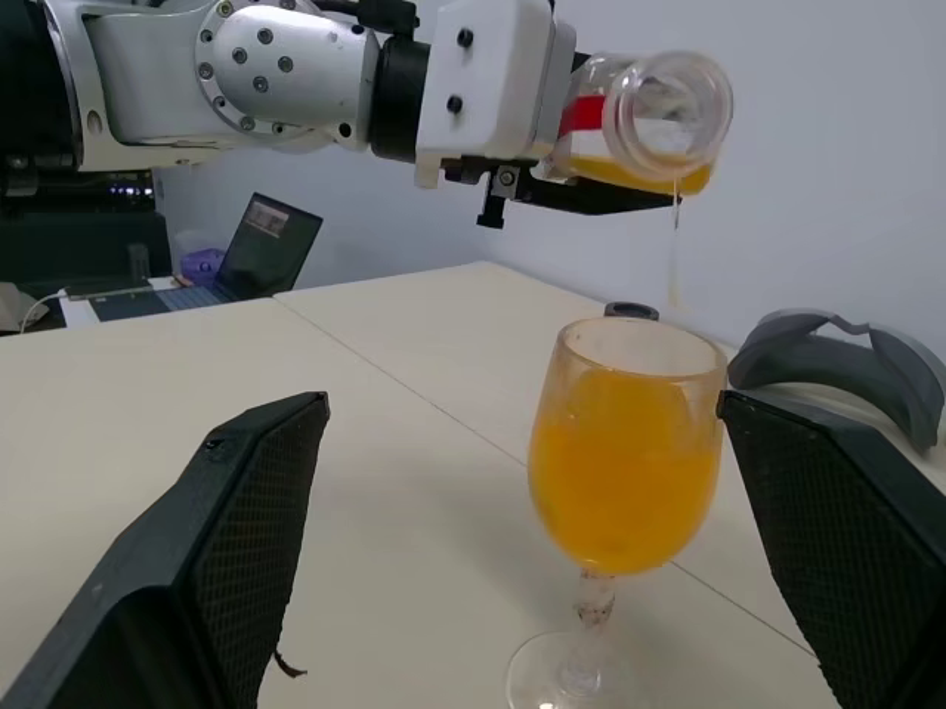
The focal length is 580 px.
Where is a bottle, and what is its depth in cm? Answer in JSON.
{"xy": [645, 121], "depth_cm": 18.2}
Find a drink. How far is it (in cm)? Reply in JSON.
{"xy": [625, 449], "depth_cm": 18.5}
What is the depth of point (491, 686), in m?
0.250
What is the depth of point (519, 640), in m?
0.273
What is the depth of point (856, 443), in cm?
7.3
